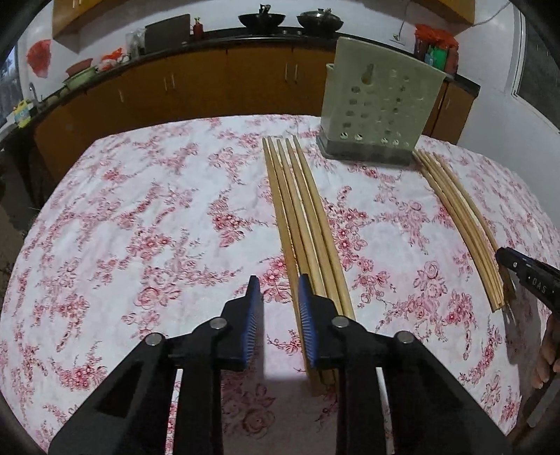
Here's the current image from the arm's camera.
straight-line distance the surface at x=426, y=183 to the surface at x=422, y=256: 13.2 cm.
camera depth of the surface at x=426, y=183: 23.5 cm.
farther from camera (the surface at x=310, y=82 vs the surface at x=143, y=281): The surface at x=310, y=82.
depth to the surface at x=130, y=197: 19.3 cm.
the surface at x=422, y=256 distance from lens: 16.1 cm.
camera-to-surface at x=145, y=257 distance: 15.0 cm.
